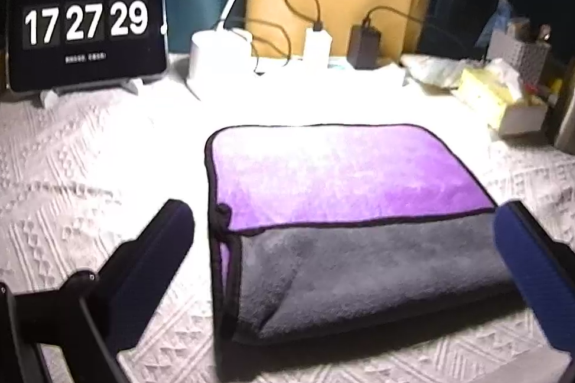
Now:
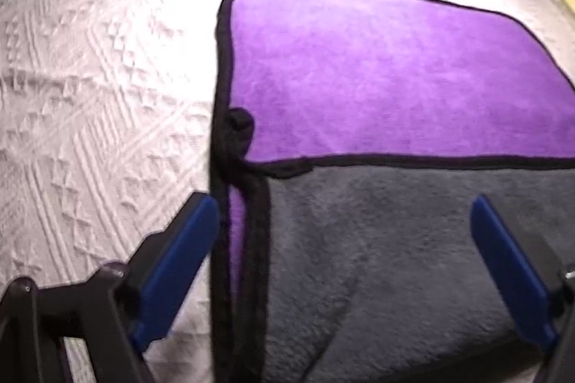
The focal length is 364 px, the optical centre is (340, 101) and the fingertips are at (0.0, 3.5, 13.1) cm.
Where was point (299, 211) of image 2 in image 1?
[257, 249]
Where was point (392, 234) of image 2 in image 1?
[312, 260]
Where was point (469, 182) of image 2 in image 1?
[364, 234]
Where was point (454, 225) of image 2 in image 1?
[353, 256]
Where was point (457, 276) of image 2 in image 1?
[353, 281]
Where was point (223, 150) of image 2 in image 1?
[215, 224]
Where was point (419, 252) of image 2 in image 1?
[330, 269]
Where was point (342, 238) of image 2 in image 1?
[280, 258]
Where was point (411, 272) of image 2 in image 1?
[324, 278]
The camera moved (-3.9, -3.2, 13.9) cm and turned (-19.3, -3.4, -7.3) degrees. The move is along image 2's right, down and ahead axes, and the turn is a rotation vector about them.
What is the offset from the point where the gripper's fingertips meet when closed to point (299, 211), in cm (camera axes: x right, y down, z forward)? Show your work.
In image 1: (257, 249)
Lens distortion: too large to triangulate
Depth by eye ~ 14.6 cm
Right of the camera ~ -1.7 cm
Down from the camera ~ 4.6 cm
Offset = (right, down, depth) - fingertips = (-1.7, 4.6, 14.6) - (0.0, 3.5, 13.1) = (-1.7, 1.1, 1.5) cm
Would the fingertips close on that exact spot? maybe
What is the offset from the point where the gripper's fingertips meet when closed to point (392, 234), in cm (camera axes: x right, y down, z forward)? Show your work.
In image 1: (312, 260)
Lens distortion: too large to triangulate
Depth by eye ~ 15.6 cm
Right of the camera ~ 2.3 cm
Down from the camera ~ 6.0 cm
Offset = (right, down, depth) - fingertips = (2.3, 6.0, 15.6) - (0.0, 3.5, 13.1) = (2.3, 2.5, 2.5) cm
Would the fingertips close on that exact spot? no
